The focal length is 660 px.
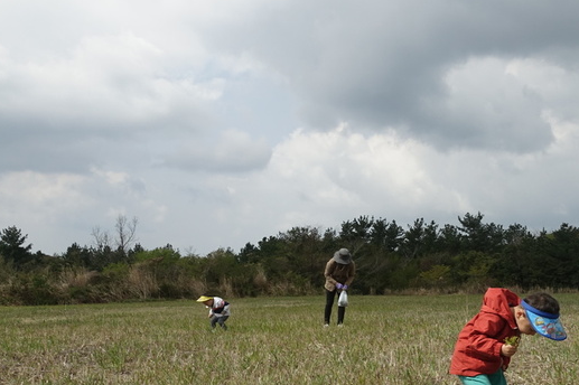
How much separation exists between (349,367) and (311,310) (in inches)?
595

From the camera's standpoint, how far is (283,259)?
48947 mm

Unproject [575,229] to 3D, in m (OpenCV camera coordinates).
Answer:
(25.44, 3.39, 57.50)

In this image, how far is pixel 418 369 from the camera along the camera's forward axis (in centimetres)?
832

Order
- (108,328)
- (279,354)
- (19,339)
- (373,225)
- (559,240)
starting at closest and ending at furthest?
(279,354), (19,339), (108,328), (559,240), (373,225)

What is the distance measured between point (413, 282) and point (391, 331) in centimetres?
3819

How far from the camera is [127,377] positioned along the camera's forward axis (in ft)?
28.2

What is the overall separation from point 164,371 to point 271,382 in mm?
1935

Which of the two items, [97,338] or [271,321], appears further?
[271,321]

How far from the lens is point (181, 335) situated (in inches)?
534

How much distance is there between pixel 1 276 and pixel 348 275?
28000mm

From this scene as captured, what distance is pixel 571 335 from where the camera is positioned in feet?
38.8

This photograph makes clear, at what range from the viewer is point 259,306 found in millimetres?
28828

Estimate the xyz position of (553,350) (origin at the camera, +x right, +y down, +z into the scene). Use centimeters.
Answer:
(406, 243, 977)

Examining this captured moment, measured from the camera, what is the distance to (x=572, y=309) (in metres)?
21.6

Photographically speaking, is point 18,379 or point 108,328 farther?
point 108,328

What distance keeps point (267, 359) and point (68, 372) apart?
2.78m

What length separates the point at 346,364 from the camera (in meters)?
8.81

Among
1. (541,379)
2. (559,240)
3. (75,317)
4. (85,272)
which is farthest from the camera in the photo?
(559,240)

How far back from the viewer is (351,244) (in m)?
56.8

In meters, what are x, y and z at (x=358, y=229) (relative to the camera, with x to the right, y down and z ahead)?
(7.70, 4.24, 72.18)

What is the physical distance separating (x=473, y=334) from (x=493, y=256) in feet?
177

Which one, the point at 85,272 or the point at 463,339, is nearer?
the point at 463,339
